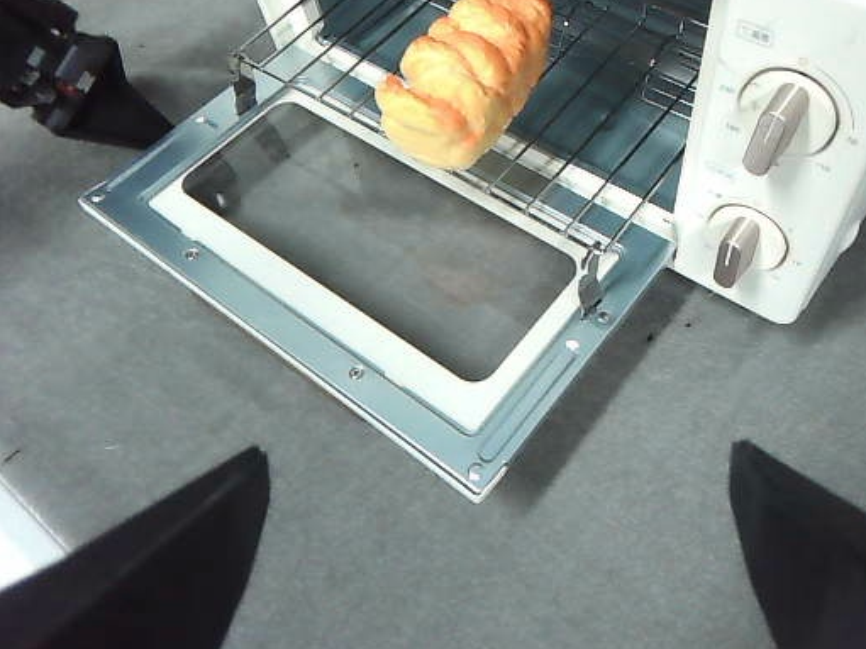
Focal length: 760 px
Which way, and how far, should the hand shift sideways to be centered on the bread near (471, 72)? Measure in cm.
1.3 cm to the left
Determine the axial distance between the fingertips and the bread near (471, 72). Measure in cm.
approximately 26.3 cm
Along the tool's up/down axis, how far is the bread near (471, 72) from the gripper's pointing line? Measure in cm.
3.6 cm up
